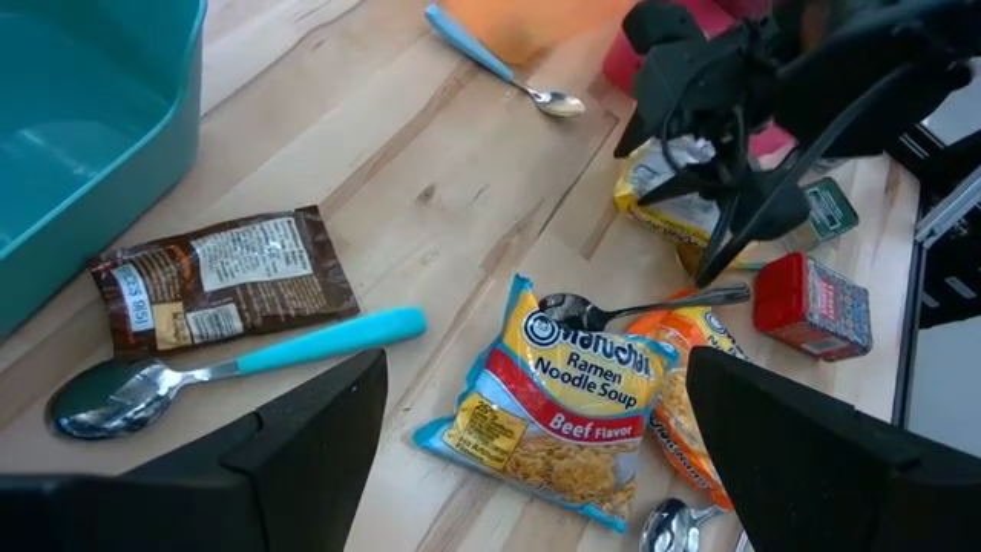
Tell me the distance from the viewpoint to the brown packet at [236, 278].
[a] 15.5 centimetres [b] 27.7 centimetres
b
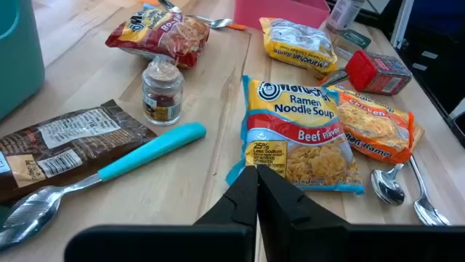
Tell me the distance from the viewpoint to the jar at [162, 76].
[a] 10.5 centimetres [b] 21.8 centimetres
b
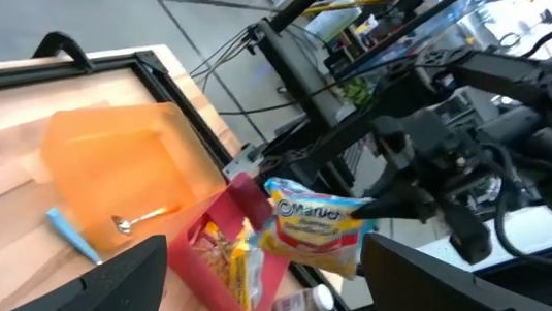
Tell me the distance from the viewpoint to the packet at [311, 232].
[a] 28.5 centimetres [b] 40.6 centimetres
b
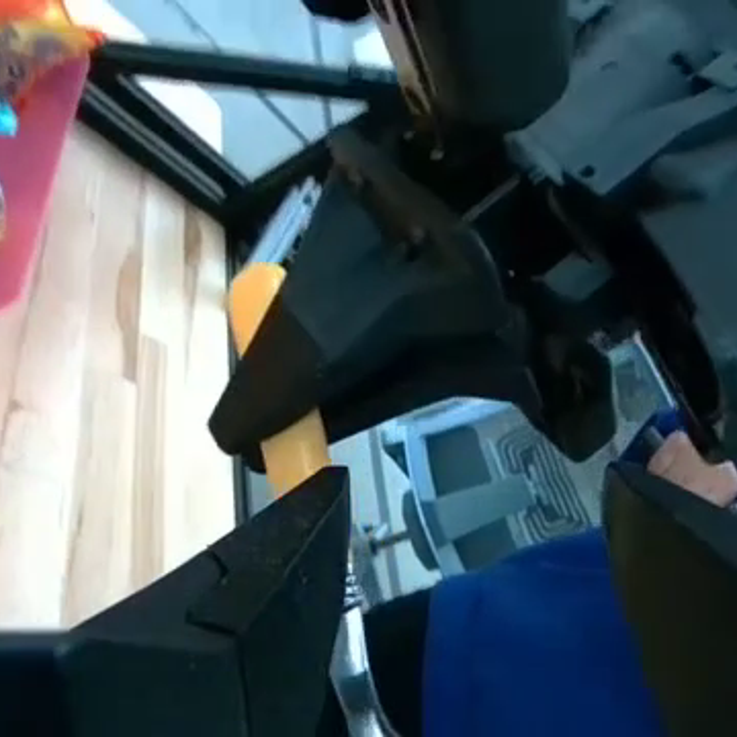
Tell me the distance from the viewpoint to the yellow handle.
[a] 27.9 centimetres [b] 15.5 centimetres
b
